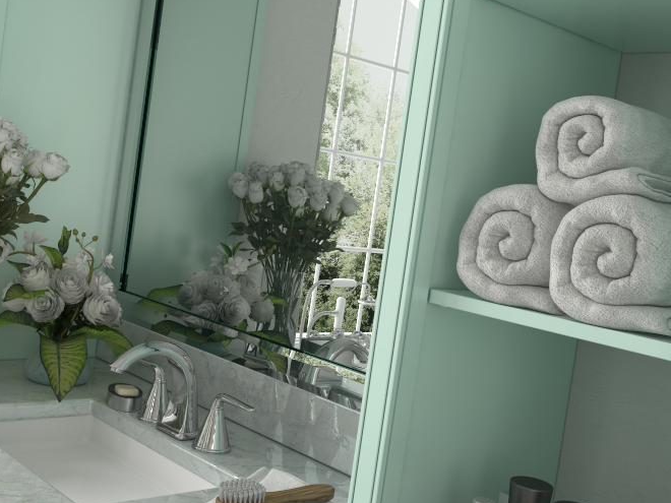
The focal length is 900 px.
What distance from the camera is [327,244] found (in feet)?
6.32

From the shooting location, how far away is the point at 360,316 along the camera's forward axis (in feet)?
6.06

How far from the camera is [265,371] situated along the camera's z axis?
2.03m

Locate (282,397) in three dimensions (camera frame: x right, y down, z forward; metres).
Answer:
(-0.12, 0.32, 1.98)

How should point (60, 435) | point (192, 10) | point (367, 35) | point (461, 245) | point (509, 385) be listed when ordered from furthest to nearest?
point (192, 10), point (60, 435), point (367, 35), point (509, 385), point (461, 245)

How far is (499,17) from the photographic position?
4.06ft

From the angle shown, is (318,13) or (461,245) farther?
(318,13)

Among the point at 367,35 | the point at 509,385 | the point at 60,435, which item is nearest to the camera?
the point at 509,385

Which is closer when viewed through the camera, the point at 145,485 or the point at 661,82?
the point at 661,82

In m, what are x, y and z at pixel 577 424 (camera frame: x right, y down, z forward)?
(0.39, 0.28, 1.49)

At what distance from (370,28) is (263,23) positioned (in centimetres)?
36

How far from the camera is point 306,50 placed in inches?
79.2

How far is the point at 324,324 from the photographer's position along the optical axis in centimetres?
192

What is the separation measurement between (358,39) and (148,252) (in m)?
0.89

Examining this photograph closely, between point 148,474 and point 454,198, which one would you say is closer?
point 454,198

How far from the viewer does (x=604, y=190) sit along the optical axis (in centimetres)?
106

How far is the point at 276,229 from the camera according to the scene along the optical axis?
6.73 ft

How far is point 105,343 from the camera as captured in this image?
2.54 meters

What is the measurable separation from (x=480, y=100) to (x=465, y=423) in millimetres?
462

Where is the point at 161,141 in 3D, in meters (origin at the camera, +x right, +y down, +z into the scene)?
(-0.47, -0.30, 2.42)

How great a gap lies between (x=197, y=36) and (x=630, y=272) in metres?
1.58

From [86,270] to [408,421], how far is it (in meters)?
1.33

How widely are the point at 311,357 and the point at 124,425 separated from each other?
1.53ft
